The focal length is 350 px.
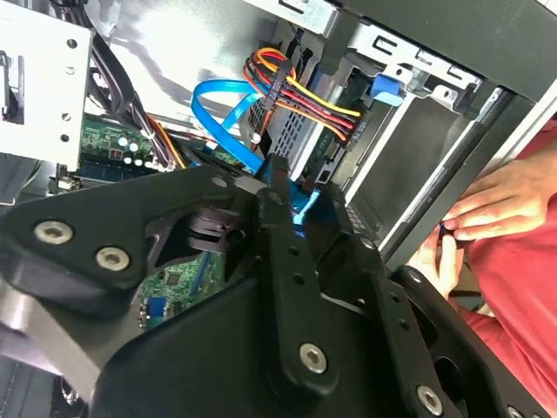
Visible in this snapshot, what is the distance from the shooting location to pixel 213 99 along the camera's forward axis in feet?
1.062

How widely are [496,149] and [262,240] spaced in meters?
0.181

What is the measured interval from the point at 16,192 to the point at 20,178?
0.44 inches

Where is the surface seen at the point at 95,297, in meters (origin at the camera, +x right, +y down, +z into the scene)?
(-0.032, 0.016, 0.061)

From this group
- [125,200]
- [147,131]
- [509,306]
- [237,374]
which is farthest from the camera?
[509,306]

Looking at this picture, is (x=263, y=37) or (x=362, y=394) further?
(x=263, y=37)

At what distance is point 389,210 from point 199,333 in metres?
0.233

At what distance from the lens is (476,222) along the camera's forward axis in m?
0.449

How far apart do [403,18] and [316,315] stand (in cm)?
13.4

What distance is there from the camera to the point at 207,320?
0.225ft

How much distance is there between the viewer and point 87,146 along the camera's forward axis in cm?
30.2

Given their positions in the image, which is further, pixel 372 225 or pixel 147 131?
pixel 372 225

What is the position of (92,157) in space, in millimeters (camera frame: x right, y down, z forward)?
(-166, -45, 310)

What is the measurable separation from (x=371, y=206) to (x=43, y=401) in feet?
1.182

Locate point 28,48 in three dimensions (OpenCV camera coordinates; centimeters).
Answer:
(-9.3, -5.9, 12.7)

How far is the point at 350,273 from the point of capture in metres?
0.109

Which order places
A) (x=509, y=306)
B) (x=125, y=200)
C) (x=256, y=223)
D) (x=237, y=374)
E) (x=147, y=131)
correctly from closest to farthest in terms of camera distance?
(x=237, y=374)
(x=125, y=200)
(x=256, y=223)
(x=147, y=131)
(x=509, y=306)

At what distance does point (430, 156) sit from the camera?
242mm

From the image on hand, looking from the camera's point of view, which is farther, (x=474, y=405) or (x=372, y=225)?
(x=372, y=225)

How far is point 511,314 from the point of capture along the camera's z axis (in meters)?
0.639

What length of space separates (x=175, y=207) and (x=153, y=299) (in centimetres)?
39.8

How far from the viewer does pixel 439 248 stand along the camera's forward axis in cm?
48.4

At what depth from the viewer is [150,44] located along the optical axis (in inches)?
11.09
